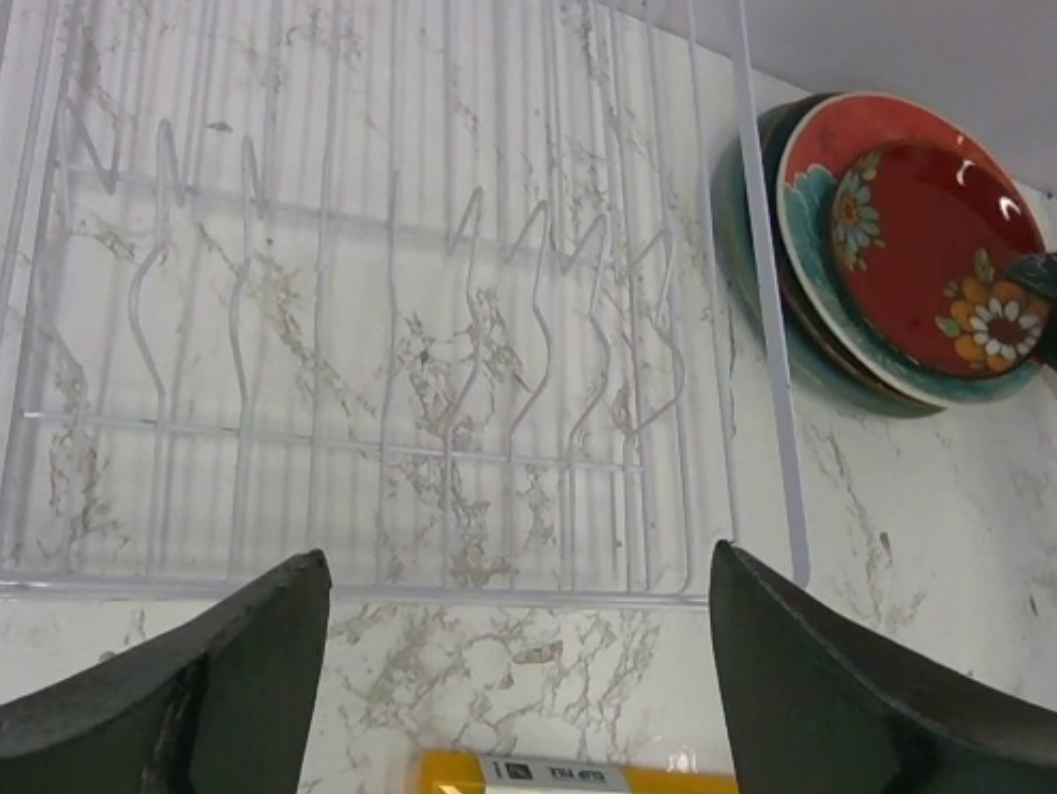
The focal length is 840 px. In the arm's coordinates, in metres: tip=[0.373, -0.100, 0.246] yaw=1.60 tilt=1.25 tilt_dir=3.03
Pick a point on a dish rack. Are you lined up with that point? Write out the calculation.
Dish rack: at (307, 249)
Going straight down, the gripper lands at: (304, 682)
Gap right in the image ≈ -0.017 m
Gap up in the image ≈ 0.201 m
Image right, in the arm's axes = (cos(yaw), sin(yaw)) = (cos(1.60), sin(1.60)) = (-0.029, 1.000)
Image up, in the arm's axes = (-sin(yaw), cos(yaw)) = (-1.000, -0.029)
Move = gap right × image right + gap up × image up = -0.017 × (-0.029, 1.000) + 0.201 × (-1.000, -0.029) = (-0.201, -0.023) m
New position = tip + move = (0.373, -0.100) + (-0.201, -0.023) = (0.172, -0.123) m
Length of the move = √((-0.201)² + (-0.023)²) = 0.202 m
Lined up (within 0.02 m)? 0.202 ≥ 0.02, so no
